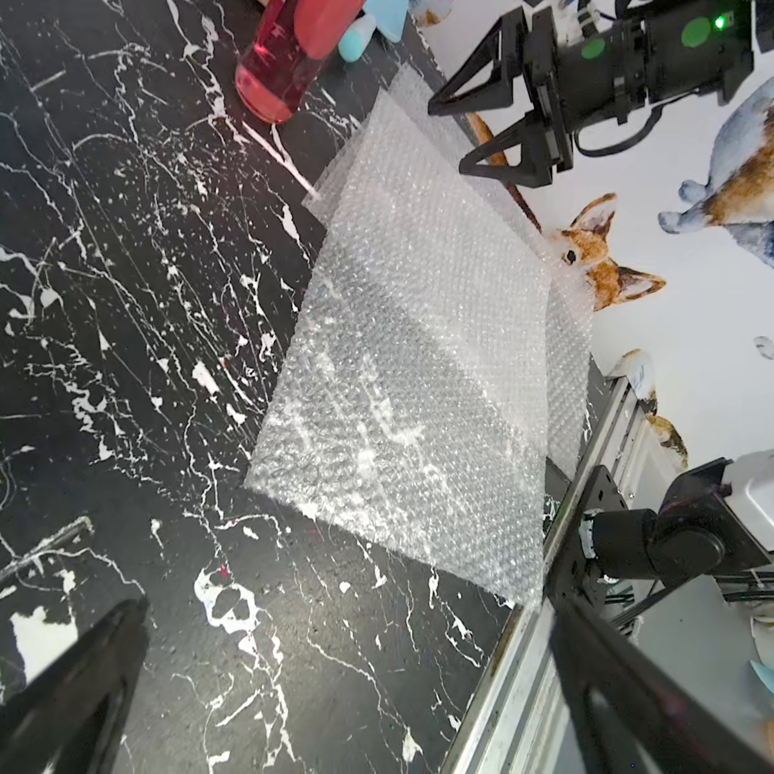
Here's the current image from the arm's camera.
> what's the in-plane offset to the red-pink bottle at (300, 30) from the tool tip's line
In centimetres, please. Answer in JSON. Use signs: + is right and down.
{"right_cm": -3.6, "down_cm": -15.3}
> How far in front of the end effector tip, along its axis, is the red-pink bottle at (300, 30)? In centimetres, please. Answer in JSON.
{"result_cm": 30.4}
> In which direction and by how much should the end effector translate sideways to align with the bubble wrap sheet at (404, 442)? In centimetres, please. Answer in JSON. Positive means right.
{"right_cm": 4.1}
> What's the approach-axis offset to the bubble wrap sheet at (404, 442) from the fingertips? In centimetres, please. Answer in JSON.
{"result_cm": 22.9}
